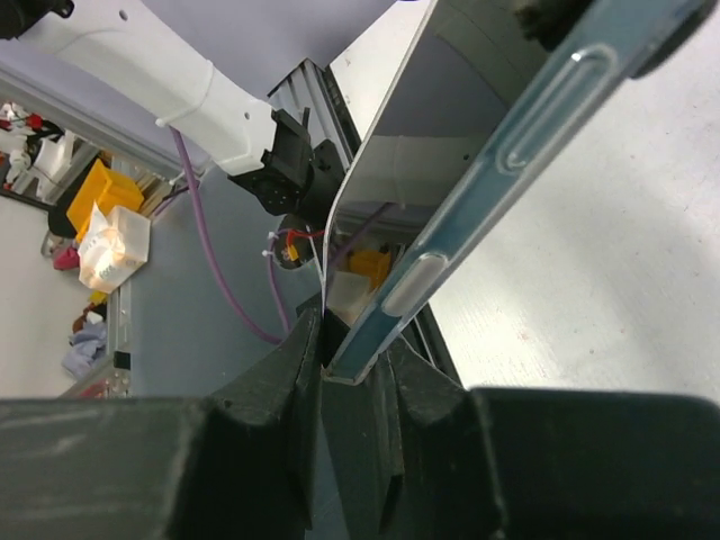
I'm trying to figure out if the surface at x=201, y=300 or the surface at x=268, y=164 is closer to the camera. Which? The surface at x=268, y=164.
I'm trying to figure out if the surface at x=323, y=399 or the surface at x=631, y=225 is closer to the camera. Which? The surface at x=631, y=225.
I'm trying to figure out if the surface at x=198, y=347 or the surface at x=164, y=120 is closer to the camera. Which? The surface at x=164, y=120.
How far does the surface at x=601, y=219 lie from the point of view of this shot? Around 36.0 centimetres.
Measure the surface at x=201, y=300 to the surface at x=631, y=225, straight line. Around 56.7 centimetres.
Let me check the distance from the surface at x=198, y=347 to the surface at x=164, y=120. Around 36.8 centimetres.
